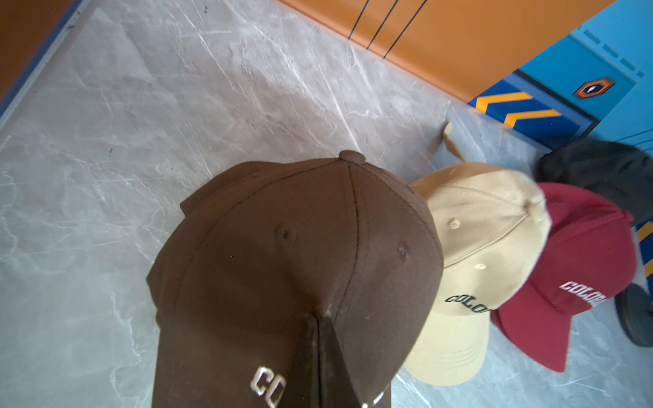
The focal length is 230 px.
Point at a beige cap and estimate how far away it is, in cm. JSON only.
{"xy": [486, 201], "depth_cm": 22.0}
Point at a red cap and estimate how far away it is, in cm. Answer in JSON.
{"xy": [586, 267], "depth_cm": 29.7}
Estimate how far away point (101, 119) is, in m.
0.239
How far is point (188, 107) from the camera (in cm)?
27.0
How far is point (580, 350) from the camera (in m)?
0.401
